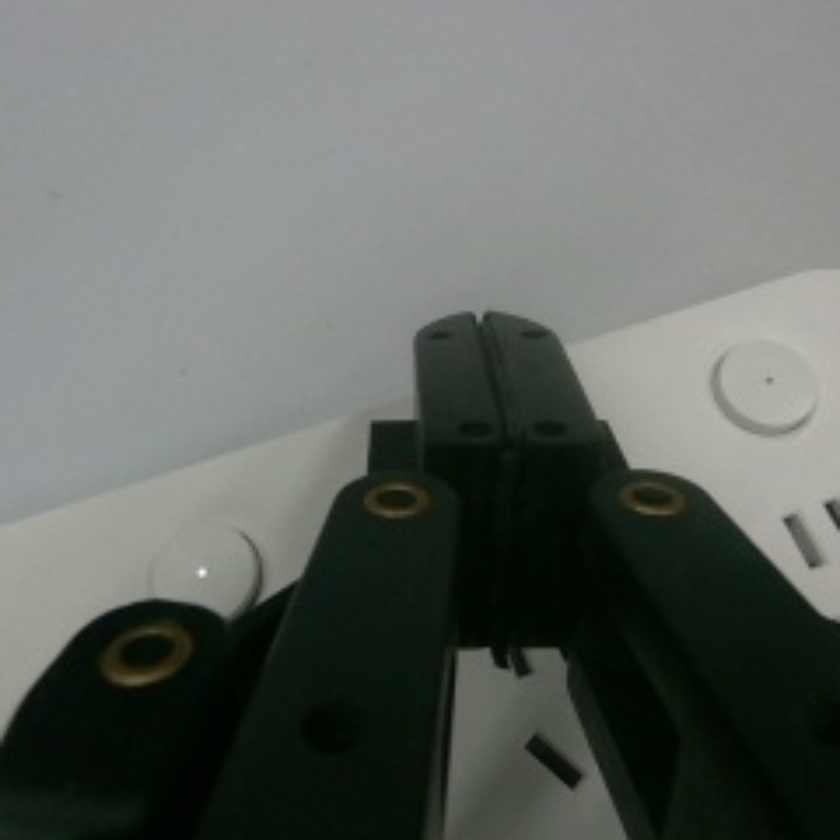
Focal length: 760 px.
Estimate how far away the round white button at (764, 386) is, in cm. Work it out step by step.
Real size ≈ 1.4 cm
Opposite edges: (729, 351), (799, 421)
Size in pixels = √((799 - 729)² + (421 - 351)²) = 99 px
Depth = focal length · real size / size in pixels = 760 · 1.4 / 99 = 10.7 cm
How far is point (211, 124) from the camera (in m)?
0.182
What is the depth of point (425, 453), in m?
0.083
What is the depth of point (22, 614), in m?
0.105
